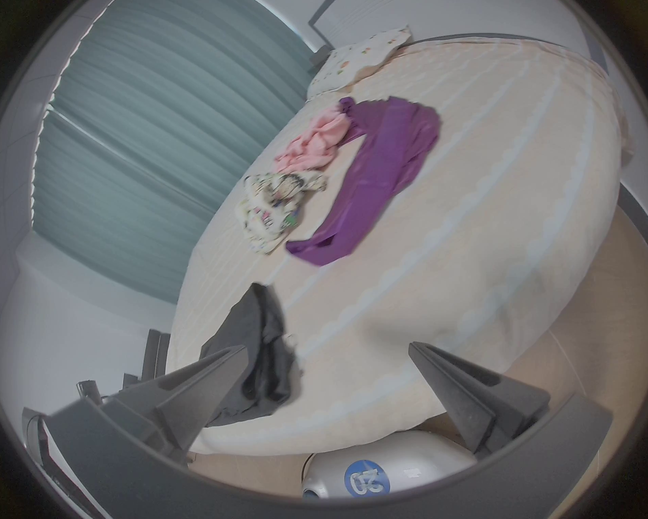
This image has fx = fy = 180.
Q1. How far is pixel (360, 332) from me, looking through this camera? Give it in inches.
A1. The z-distance from the camera to pixel (360, 332) is 6.4 inches.

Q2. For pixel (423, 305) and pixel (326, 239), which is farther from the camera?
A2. Depth comparison of pixel (423, 305) and pixel (326, 239): the farther is pixel (326, 239).

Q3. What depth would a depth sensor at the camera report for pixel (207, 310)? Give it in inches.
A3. Pixel (207, 310) lies at roughly 18.7 inches from the camera.

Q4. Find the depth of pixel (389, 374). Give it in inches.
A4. Pixel (389, 374) is at a depth of 5.0 inches.

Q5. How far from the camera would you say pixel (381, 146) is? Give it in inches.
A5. From where the picture was taken, pixel (381, 146) is about 8.1 inches away.

